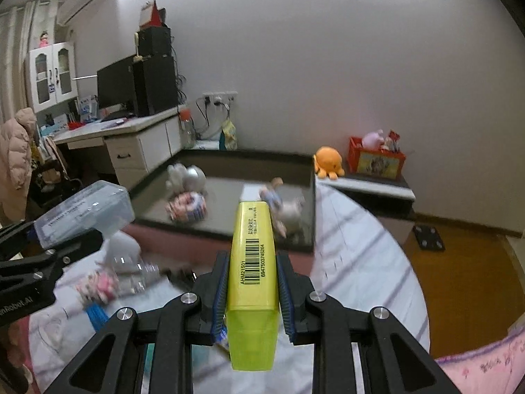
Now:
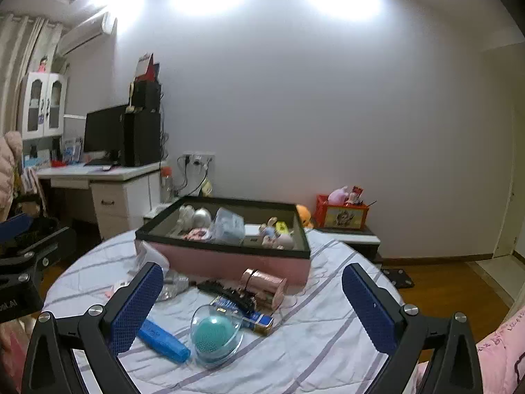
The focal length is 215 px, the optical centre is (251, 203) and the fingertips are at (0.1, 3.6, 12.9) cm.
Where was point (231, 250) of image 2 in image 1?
[207, 236]
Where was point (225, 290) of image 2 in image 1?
[194, 289]
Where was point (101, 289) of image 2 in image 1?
[77, 279]
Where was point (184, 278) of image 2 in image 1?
[153, 268]
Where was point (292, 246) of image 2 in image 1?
[296, 223]
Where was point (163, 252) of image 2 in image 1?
[134, 233]
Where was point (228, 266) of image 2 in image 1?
[205, 250]
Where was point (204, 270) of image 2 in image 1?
[181, 253]
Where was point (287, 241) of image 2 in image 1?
[291, 214]
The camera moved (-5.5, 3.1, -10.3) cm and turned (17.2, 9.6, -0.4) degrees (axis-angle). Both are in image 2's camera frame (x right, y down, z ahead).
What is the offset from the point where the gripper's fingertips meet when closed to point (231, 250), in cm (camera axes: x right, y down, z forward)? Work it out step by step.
Same point in image 1: (207, 236)
Lens distortion: small
Corrected for the turn = (207, 236) rotated by (-17.2, -9.6, 0.4) degrees = (160, 311)
Disparity in x = 160 − 231 = -71 px
Pixels from centre = 160 − 251 = -91 px
Depth = (focal length × move right − pixels from centre × move ahead) ÷ disparity = (215 × (-5.5) − (-91) × (-10.3)) ÷ (-71) = (-1182.5 − 937.3) ÷ (-71) = -2119.8 ÷ (-71) = 29.9 cm
Right of the camera = (x − centre x) × depth ÷ focal length = (231 − 251) × 29.9 ÷ 215 = -2.8 cm
Down from the camera = (y − centre y) × depth ÷ focal length = (250 − 203) × 29.9 ÷ 215 = 6.5 cm
From the fingertips = (right, down, depth) − fingertips = (-2.8, 6.5, 29.9) − (0.1, 3.6, 12.9) = (-2.9, 2.9, 17.0) cm
Between the fingers? no
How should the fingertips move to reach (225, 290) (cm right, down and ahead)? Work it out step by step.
Same point in image 1: (194, 289)
Lens distortion: small
Corrected for the turn = (194, 289) rotated by (-17.2, -9.6, 0.4) degrees = (135, 387)
Disparity in y = 387 − 290 = 97 px
Pixels from centre = 387 − 203 = 184 px
Depth = (focal length × move down − pixels from centre × move ahead) ÷ disparity = (215 × 3.1 − 184 × (-10.3)) ÷ 97 = (666.5 − (-1895.2)) ÷ 97 = 2561.7 ÷ 97 = 26.4 cm
Right of the camera ≈ -3.4 cm
Down from the camera ≈ 11.4 cm
From the fingertips = (right, down, depth) − fingertips = (-3.4, 11.4, 26.4) − (0.1, 3.6, 12.9) = (-3.5, 7.8, 13.5) cm
Between the fingers? no
